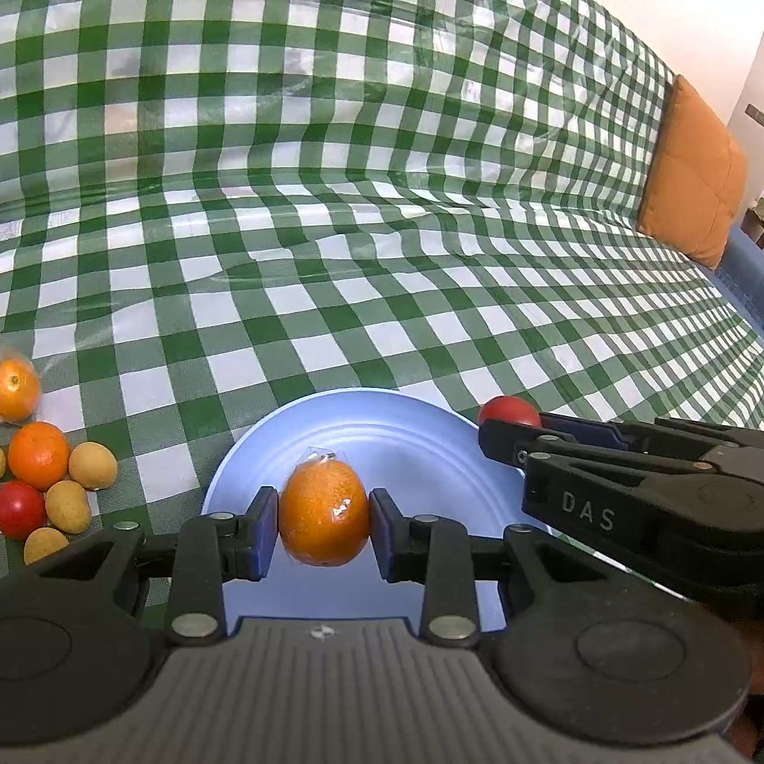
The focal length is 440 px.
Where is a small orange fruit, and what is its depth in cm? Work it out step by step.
Location: (322, 508)
Edges: (323, 459), (323, 565)
Span in pixels = 565 - 459 = 106 px
Physical span: about 3.6 cm
Distance from the camera = focal length * physical span / span in pixels = 440 * 3.6 / 106 = 14.9 cm
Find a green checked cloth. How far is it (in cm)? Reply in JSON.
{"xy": [218, 210], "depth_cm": 38.3}
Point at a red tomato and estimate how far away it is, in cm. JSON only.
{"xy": [19, 510], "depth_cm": 17.7}
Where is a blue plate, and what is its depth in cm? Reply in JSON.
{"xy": [417, 449], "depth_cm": 27.0}
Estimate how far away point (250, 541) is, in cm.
9.8
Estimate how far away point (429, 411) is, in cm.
27.1
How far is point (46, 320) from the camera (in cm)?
27.3
